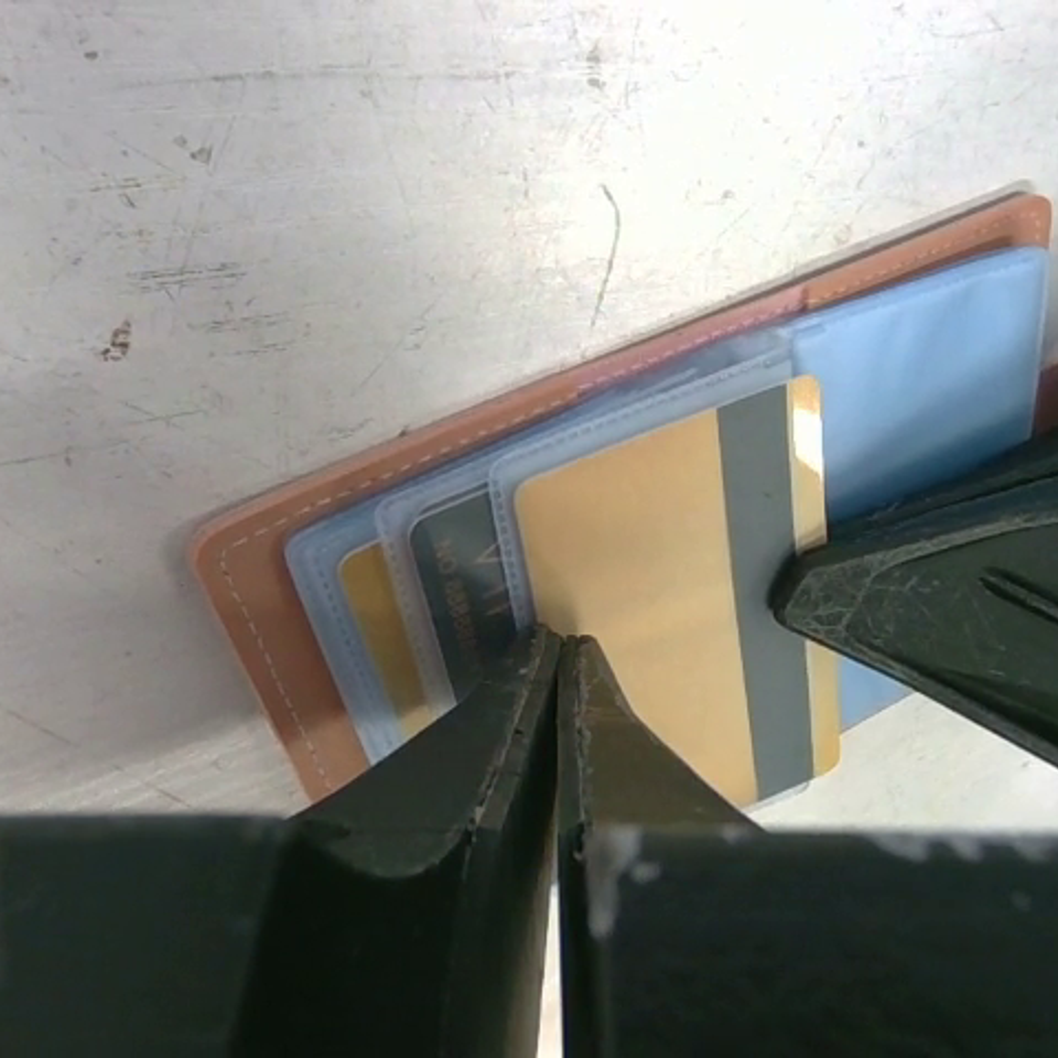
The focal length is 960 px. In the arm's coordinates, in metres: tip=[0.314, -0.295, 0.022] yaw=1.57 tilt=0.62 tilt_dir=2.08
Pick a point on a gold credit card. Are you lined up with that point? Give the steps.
Gold credit card: pixel (662, 527)
Where the gripper would land if lowered straight down: (513, 600)
Offset right in the image ~ 0.024 m
Offset up in the image ~ 0.012 m
Image right, in the arm's axes = (cos(yaw), sin(yaw)) = (cos(1.57), sin(1.57)) = (0.001, 1.000)
Image up, in the arm's axes = (-sin(yaw), cos(yaw)) = (-1.000, 0.001)
Move = offset right * image right + offset up * image up = 0.024 * (0.001, 1.000) + 0.012 * (-1.000, 0.001) = (-0.012, 0.024) m
Target = tip + move = (0.314, -0.295) + (-0.012, 0.024) = (0.302, -0.271) m
Length of the move = sqrt((-0.012)**2 + 0.024**2) = 0.027 m
Lined up (within 0.02 m)? 0.027 >= 0.02, so no
